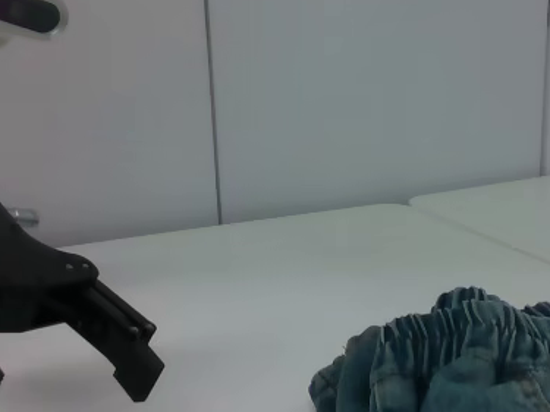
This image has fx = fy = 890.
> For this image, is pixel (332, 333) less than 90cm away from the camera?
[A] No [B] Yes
B
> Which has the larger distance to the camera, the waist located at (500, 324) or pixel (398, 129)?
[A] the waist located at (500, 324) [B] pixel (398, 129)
B
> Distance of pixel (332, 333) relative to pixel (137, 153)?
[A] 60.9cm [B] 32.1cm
B
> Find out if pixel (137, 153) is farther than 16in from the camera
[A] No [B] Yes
B
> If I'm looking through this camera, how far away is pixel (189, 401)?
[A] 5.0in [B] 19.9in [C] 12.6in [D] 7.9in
B
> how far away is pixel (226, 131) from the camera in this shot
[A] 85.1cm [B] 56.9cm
A
